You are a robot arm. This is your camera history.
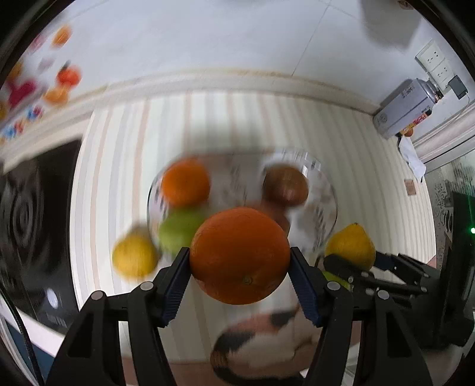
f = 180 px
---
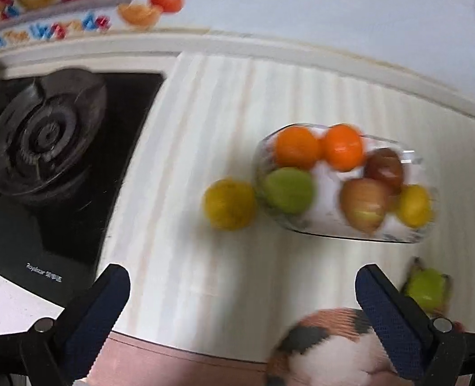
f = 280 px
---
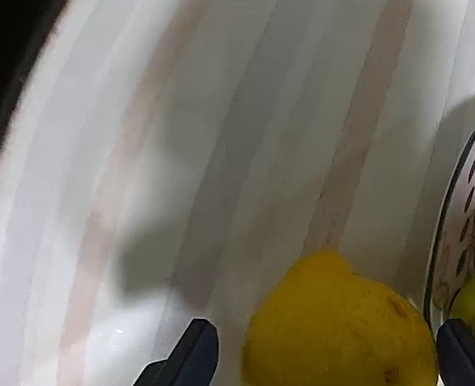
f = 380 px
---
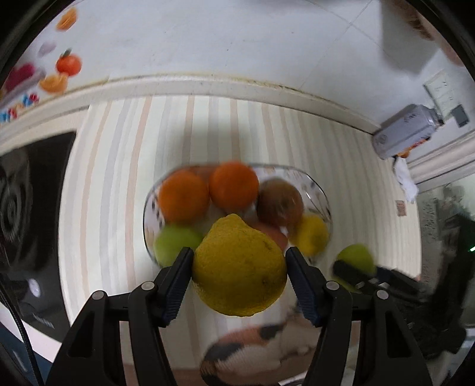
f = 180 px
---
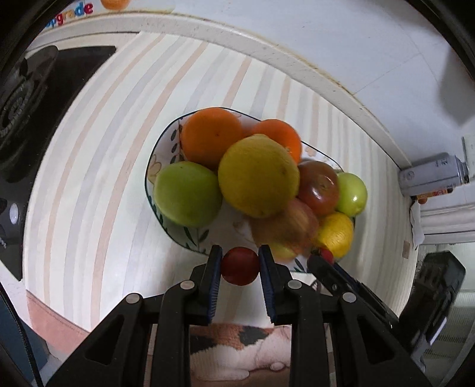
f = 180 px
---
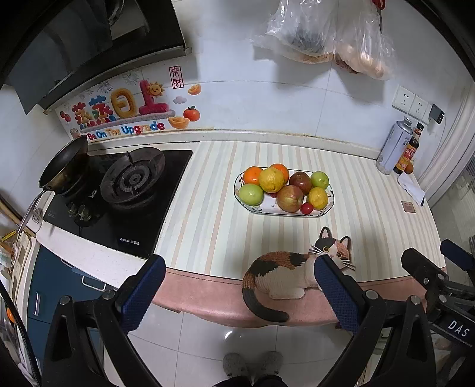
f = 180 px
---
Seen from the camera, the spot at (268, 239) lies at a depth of forty-two centimetres.
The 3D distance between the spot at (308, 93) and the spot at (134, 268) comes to seventy centimetres.
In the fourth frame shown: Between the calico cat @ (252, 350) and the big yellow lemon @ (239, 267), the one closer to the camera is the big yellow lemon.
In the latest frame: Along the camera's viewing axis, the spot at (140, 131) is sixty-four centimetres out.
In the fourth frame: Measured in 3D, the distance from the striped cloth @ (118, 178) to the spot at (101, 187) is three centimetres.
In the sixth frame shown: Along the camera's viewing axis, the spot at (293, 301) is thirty-four centimetres out.
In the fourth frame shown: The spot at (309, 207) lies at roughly twenty-eight centimetres from the camera.
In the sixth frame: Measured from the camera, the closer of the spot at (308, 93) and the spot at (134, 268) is the spot at (134, 268).
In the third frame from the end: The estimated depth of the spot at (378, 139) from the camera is thirty-eight centimetres.
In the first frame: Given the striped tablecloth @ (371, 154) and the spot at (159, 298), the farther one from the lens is the striped tablecloth @ (371, 154).
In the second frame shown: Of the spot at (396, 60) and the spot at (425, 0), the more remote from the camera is the spot at (396, 60).
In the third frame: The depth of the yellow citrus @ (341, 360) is nine centimetres.
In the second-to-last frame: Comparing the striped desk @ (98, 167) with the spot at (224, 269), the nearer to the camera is the spot at (224, 269).
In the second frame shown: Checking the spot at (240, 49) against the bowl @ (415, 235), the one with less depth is the bowl @ (415, 235).
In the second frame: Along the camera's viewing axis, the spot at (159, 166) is thirty-seven centimetres out.
